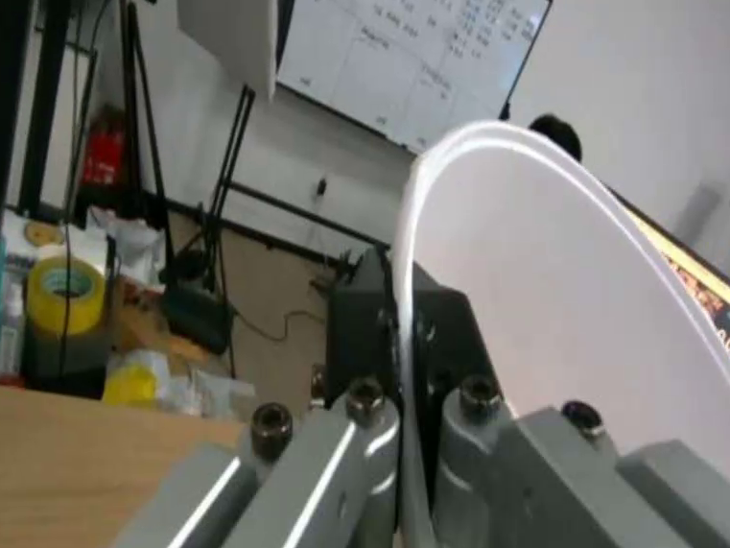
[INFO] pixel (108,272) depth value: 1.11 metres
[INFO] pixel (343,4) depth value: 2.44 metres
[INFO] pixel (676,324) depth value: 0.23 metres
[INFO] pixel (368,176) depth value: 3.09 metres
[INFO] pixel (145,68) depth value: 2.19 metres
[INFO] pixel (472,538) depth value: 0.10 metres
